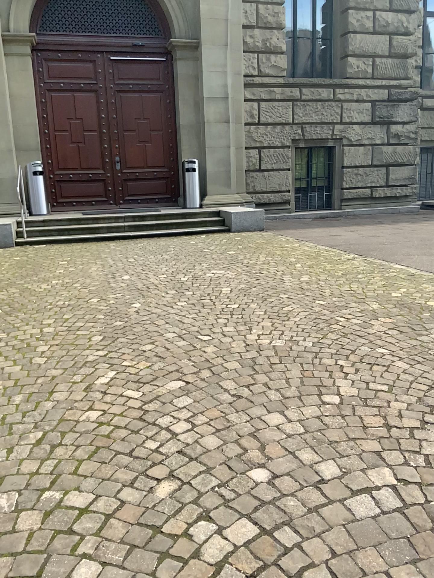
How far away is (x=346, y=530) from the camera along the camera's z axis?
5.33 feet

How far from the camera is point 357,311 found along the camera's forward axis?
13.6 ft

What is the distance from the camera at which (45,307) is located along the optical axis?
460 cm

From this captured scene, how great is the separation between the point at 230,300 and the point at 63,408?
7.34ft

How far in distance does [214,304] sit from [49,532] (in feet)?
9.41

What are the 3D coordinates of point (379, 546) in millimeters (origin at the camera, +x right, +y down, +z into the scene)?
(525, 847, 1553)

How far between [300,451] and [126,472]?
0.74 m

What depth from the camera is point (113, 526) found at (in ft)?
5.47

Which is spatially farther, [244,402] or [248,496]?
[244,402]

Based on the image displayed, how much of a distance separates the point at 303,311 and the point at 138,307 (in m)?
1.48

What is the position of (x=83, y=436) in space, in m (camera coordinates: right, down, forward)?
(-0.62, 0.72, 2.27)

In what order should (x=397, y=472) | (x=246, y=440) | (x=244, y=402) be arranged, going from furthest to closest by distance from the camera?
(x=244, y=402) → (x=246, y=440) → (x=397, y=472)

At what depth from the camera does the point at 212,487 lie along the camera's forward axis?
1.86 m

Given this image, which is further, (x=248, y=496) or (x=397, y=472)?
(x=397, y=472)

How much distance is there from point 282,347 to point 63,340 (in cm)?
162

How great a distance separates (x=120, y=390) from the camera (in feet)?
9.00

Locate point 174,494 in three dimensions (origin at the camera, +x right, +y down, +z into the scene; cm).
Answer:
(-16, 80, 183)

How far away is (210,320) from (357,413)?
1740 mm

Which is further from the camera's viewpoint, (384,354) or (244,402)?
(384,354)

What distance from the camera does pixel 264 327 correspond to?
375cm

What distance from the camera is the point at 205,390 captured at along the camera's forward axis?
271cm

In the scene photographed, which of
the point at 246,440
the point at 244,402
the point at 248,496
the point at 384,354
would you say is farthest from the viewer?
the point at 384,354

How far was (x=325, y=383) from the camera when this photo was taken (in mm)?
2752
